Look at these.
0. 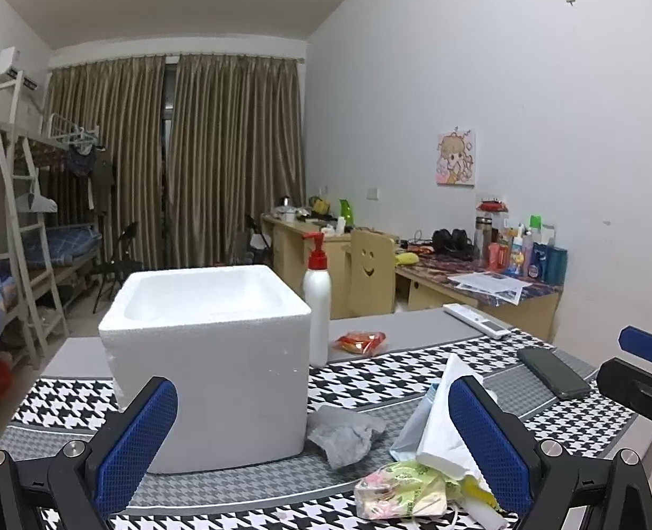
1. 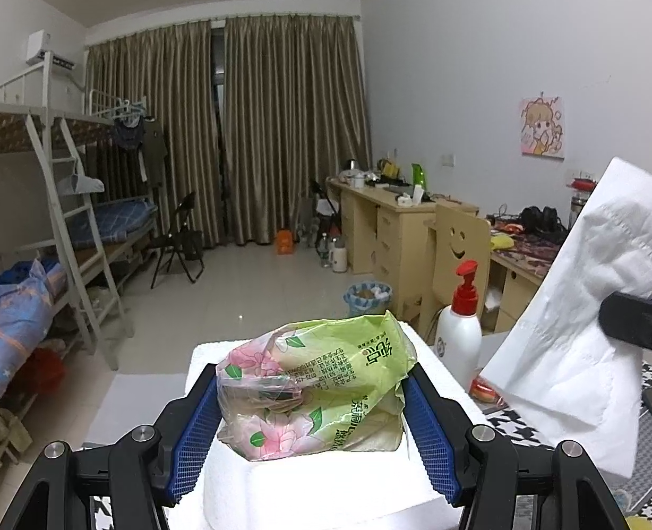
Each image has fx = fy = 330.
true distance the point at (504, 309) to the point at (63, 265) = 207.0 centimetres
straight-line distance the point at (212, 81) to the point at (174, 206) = 148.0 centimetres
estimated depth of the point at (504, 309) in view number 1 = 96.9 centimetres
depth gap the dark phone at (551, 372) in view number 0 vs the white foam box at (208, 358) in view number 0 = 19.3 centimetres
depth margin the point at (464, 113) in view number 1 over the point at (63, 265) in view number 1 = 45.6 centimetres
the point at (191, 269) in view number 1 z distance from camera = 292.2 centimetres
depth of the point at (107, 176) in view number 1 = 304.3 centimetres
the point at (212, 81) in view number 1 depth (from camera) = 305.5 centimetres
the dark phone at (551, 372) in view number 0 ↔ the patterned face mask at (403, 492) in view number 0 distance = 36.6 centimetres
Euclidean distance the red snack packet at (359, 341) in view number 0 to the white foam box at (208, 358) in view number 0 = 33.5 centimetres
